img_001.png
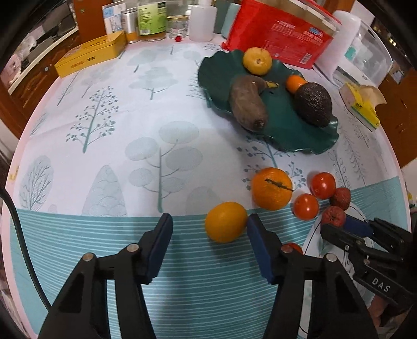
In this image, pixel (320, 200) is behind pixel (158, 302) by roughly 0.057 m.
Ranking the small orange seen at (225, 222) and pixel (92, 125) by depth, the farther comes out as pixel (92, 125).
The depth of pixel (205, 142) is 0.169 m.
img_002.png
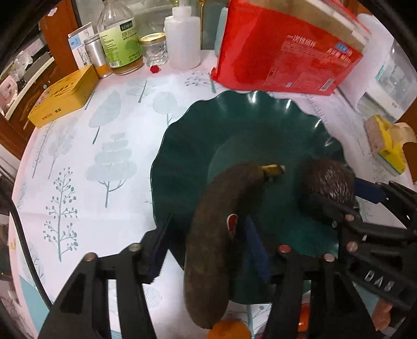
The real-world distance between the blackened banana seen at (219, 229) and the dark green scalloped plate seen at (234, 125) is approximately 0.130 m.
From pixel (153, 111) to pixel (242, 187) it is 0.163 m.
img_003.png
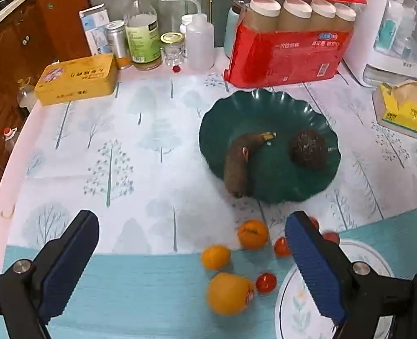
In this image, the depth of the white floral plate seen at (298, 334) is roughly 0.264 m.
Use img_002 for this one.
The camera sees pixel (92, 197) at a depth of 0.150 m.
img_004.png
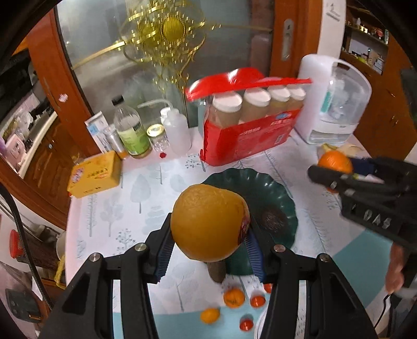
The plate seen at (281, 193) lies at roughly 0.338 m from the camera.
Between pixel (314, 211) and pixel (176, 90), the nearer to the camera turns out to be pixel (314, 211).
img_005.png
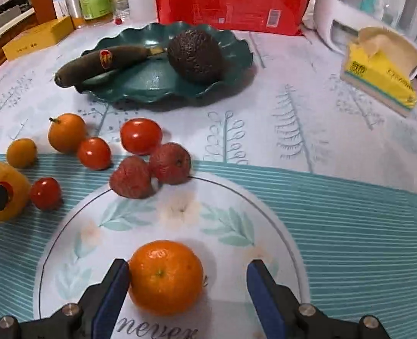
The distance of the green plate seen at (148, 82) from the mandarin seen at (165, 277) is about 0.227 m.
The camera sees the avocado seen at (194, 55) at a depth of 0.228 m.
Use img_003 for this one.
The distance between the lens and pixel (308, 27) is 0.398 m.
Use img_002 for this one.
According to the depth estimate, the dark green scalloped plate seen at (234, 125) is 0.183 m from the camera.
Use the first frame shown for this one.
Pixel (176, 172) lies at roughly 0.152 m from the camera.
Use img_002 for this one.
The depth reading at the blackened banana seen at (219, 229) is 0.098 m.
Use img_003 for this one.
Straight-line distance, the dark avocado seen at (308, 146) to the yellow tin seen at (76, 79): 0.457 m.
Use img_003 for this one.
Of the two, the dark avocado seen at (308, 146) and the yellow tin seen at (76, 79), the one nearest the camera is the dark avocado.
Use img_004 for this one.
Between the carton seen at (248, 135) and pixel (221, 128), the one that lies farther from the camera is the carton seen at (248, 135).
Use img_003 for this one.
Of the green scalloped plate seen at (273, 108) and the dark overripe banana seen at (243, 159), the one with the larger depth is the green scalloped plate.
